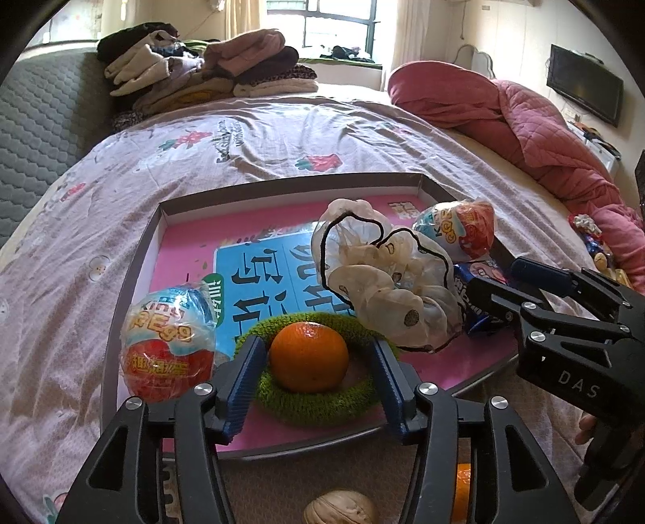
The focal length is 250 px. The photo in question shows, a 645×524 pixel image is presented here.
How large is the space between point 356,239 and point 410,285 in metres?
0.044

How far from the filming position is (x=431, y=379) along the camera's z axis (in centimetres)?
13.0

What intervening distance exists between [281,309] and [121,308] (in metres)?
0.113

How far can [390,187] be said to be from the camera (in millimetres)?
267

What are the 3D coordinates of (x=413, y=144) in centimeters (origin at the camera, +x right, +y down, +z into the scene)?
(18.4, -25.6, 41.0)

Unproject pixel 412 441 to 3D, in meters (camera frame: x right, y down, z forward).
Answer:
(0.030, 0.052, 0.062)

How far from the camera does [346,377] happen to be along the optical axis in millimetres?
122

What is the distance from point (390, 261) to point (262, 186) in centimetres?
15.8

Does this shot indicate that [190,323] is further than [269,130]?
No

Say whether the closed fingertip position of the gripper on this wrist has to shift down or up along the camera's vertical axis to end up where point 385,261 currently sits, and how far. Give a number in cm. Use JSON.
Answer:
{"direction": "up", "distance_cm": 4.4}

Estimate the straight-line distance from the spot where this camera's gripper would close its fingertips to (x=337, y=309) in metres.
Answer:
0.038

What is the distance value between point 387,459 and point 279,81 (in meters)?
1.201

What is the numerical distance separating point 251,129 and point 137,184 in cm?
25.0

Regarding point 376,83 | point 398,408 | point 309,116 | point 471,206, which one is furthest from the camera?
point 376,83

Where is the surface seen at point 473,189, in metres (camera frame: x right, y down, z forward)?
(0.239, -0.135, 0.315)

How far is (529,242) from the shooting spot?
8.59 inches

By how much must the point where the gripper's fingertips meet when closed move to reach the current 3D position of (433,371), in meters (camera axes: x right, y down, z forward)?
(0.071, 0.024, 0.004)

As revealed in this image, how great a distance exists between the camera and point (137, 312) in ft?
0.322

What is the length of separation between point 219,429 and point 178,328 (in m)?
0.056

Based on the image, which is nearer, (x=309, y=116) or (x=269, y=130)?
(x=269, y=130)

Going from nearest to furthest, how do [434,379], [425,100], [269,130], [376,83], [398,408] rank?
[398,408] → [434,379] → [269,130] → [425,100] → [376,83]

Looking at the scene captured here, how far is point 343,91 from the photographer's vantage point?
0.941 m

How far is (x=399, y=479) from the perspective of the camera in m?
0.092

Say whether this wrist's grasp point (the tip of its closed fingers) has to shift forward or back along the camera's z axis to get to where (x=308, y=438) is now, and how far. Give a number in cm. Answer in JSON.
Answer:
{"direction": "back", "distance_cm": 2.2}

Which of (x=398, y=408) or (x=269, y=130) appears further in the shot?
(x=269, y=130)

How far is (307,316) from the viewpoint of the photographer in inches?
5.34

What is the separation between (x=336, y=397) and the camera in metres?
0.108
